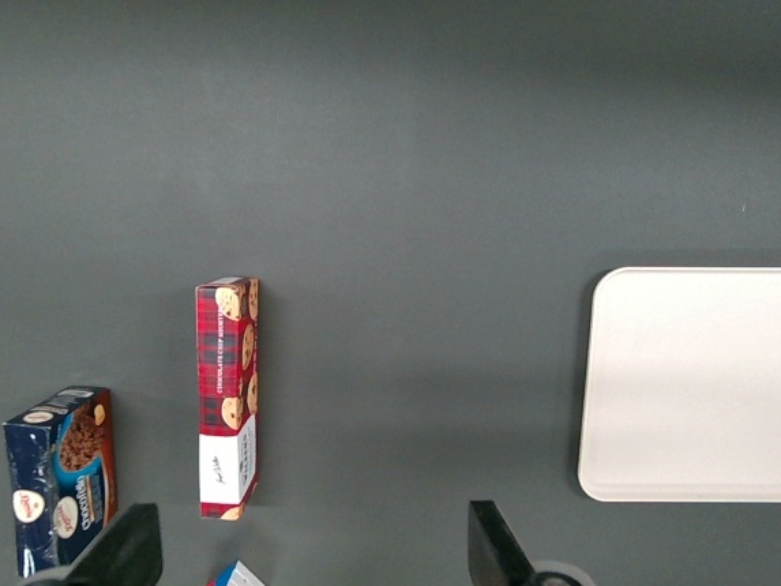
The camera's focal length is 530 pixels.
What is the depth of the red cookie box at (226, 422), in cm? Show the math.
True size ≈ 23.3 cm
Endpoints: (226, 278), (226, 518)
Size in pixels = 518 - 278 = 240 px
Depth = focal length * true size / size in pixels = 530 * 23.3 / 240 = 51.5 cm
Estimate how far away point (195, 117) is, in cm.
53.7
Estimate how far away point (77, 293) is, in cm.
57.0
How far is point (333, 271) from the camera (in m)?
0.564
